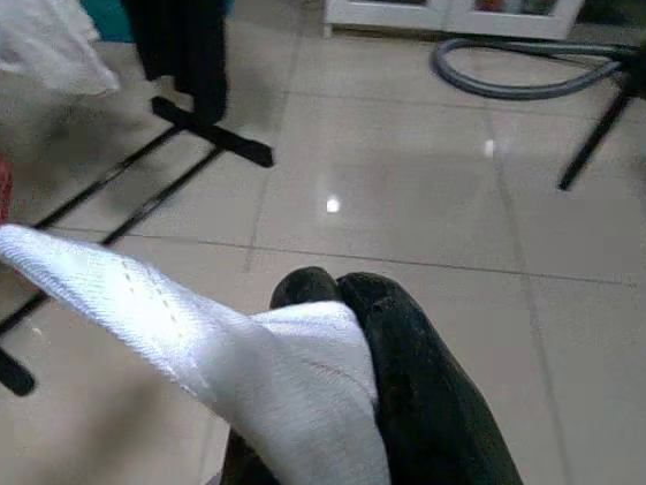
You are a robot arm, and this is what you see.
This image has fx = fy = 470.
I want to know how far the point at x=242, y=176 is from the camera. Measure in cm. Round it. 103 cm.
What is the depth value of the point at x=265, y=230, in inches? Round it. 37 in.
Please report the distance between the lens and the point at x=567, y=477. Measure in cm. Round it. 70 cm.
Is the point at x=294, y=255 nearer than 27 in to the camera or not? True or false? False.
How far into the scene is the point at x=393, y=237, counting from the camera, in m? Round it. 0.94 m.
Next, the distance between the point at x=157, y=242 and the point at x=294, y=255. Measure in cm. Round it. 27 cm.
